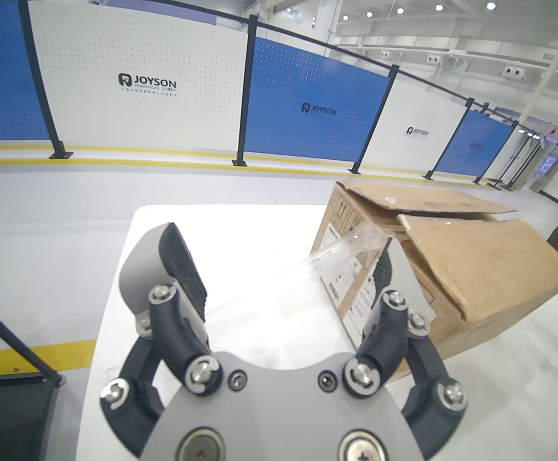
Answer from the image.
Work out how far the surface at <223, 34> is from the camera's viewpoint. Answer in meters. About 1.56 meters from the camera.
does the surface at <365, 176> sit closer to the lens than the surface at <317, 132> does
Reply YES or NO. NO.
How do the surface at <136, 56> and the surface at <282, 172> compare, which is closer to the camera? That would be the surface at <136, 56>.
